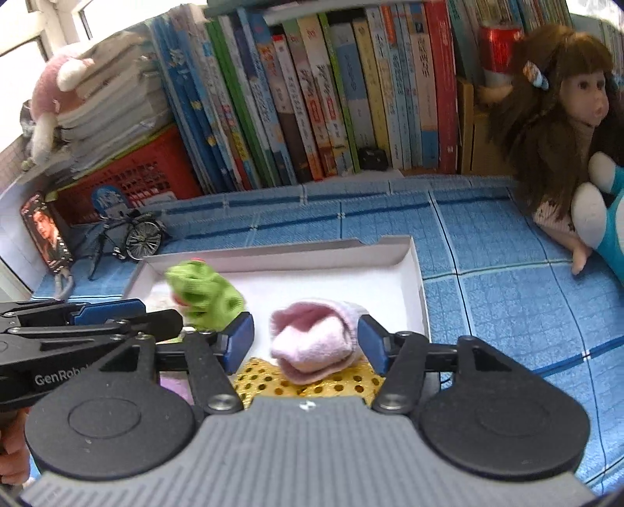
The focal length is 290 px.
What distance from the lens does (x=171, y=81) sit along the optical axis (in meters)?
0.290

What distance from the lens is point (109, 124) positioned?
0.299 metres

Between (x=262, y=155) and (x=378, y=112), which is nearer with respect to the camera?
(x=378, y=112)

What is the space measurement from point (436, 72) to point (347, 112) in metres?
0.129

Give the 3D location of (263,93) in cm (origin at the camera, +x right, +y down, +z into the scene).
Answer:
(-5.7, -19.4, 32.4)

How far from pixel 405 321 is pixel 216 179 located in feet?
1.029

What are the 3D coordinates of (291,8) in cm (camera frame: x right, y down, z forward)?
(-2.0, -27.1, 24.4)

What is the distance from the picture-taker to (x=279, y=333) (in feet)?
0.588

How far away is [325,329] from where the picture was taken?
168 millimetres

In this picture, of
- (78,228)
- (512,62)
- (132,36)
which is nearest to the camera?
(512,62)

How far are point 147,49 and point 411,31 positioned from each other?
1.060ft

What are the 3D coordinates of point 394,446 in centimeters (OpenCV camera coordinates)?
(1.5, 3.6, 4.2)

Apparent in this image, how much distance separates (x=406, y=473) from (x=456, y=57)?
0.384 metres

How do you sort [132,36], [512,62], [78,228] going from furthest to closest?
1. [78,228]
2. [132,36]
3. [512,62]

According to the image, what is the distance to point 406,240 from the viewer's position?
244mm

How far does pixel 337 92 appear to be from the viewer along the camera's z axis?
32.6 centimetres

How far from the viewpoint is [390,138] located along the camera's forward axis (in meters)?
0.366

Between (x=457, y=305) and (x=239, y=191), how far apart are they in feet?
1.045

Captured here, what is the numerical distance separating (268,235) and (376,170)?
0.602 ft

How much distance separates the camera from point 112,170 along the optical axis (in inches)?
14.24

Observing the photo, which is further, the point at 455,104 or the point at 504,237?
the point at 455,104

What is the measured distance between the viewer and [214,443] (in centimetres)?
4.3
